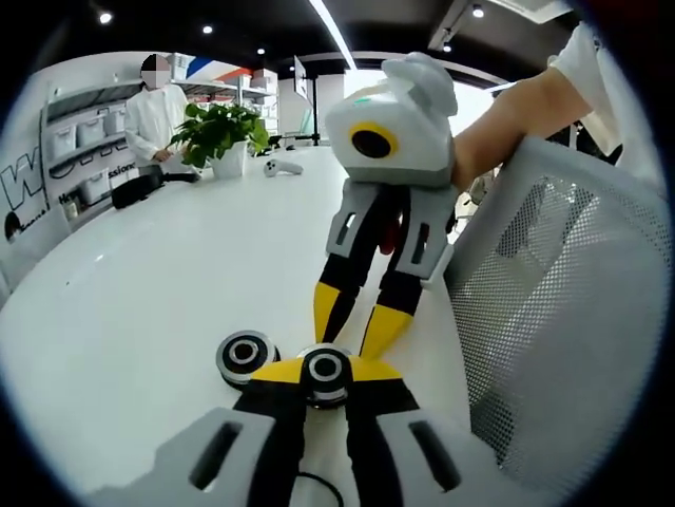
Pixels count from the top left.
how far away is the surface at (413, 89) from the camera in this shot approximately 80 millimeters
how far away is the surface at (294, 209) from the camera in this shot approximately 395 millimeters
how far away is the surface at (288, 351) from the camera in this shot approximately 151 millimeters
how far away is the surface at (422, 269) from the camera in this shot approximately 122 millimeters
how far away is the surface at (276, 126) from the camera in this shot approximately 4167 millimeters
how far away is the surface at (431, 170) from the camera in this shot approximately 111 millimeters
